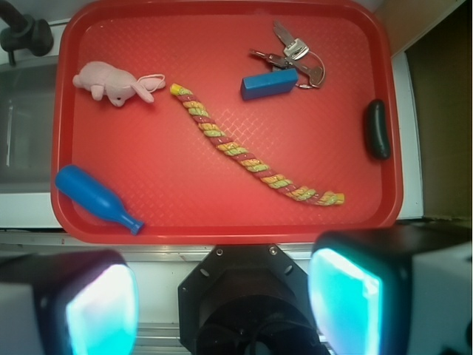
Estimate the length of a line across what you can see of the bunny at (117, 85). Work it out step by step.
True span ≈ 4.1 cm
Edges: (114, 105), (121, 69)
Apparent span = √((121 − 114)² + (105 − 69)²) = 37 px
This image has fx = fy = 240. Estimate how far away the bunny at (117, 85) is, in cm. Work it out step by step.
Depth = focal length × true span ÷ apparent span = 240 × 4.1 ÷ 37 = 26.6 cm
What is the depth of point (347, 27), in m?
0.304
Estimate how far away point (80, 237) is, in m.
0.270
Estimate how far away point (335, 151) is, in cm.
29.2
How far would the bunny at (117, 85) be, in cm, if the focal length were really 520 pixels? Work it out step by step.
Depth = focal length × true span ÷ apparent span = 520 × 4.1 ÷ 37 = 57.6 cm
